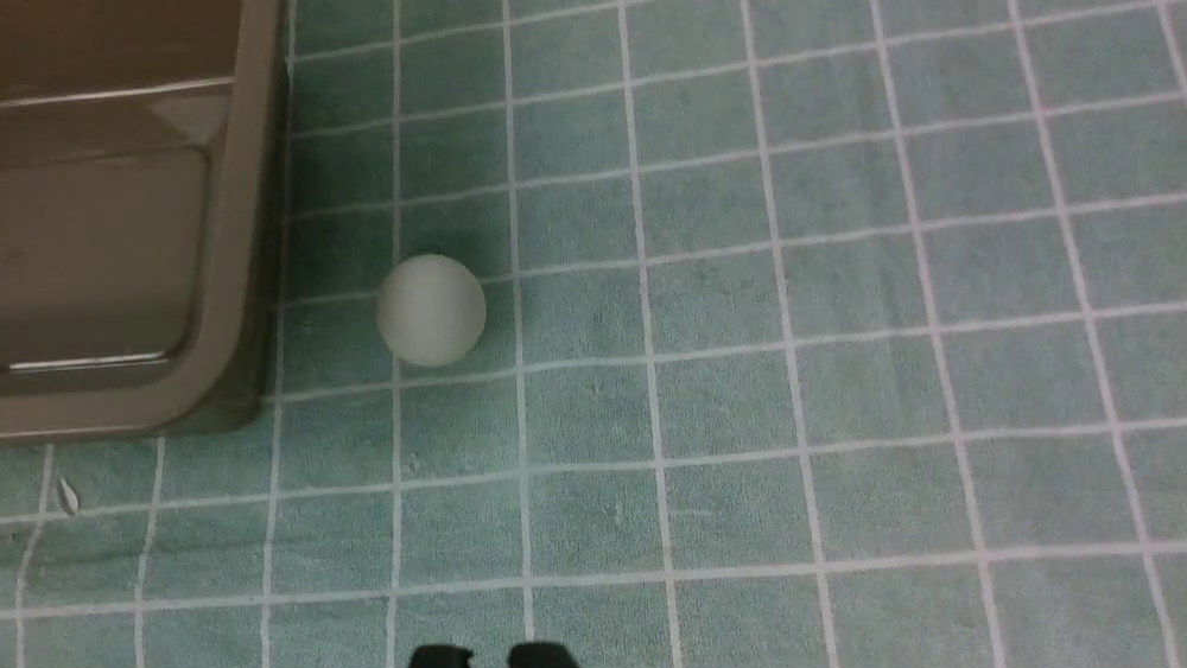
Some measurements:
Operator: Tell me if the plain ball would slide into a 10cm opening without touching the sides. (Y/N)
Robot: Y
